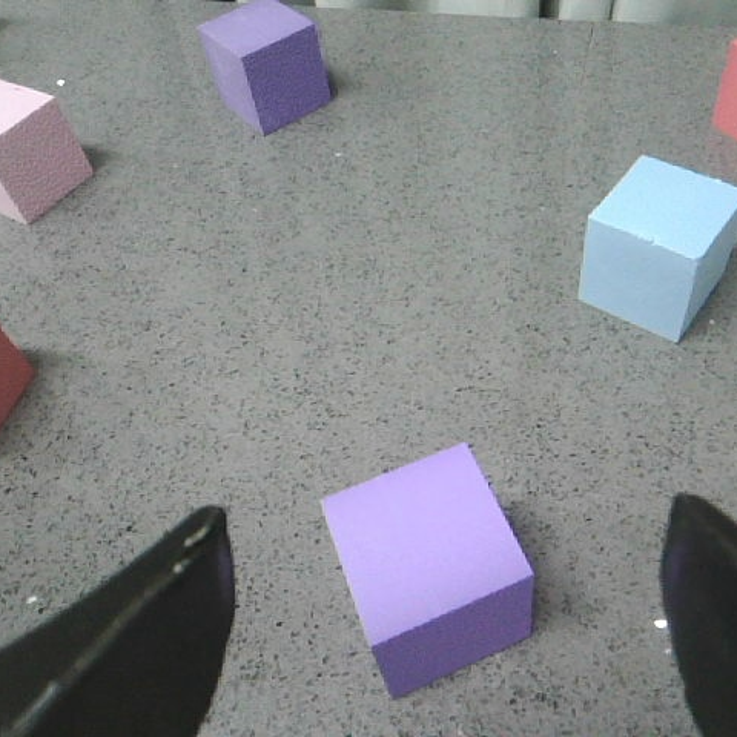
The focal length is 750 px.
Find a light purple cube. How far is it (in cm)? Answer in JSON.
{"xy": [429, 565], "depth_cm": 26.7}
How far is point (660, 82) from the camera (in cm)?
55.4
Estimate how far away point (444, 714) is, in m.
0.29
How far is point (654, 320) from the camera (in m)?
0.40
